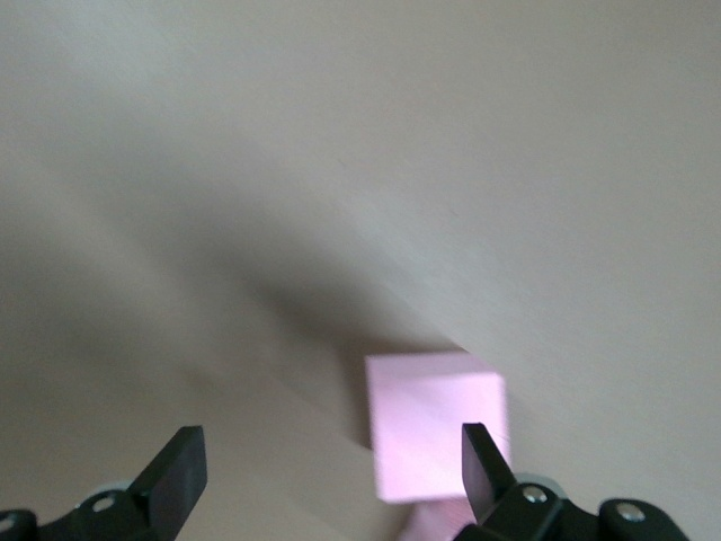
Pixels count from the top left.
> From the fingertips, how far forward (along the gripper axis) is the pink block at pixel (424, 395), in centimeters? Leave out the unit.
4.2
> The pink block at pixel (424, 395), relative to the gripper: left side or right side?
right
